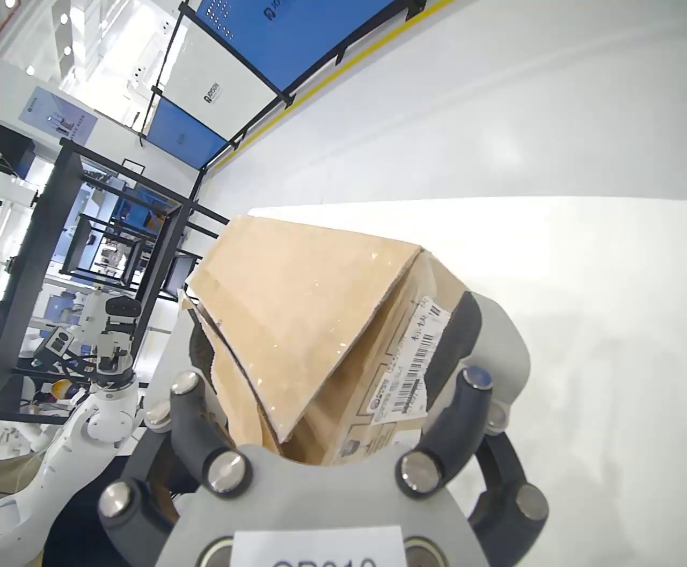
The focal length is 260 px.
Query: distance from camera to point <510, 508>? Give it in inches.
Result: 2.4 in
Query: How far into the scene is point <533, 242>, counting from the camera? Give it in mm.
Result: 233 mm
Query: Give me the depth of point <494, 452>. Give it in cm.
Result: 7.6 cm
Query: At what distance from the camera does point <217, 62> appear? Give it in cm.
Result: 223.7 cm
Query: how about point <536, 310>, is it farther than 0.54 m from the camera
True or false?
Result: false
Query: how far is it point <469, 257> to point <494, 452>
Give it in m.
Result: 0.229 m
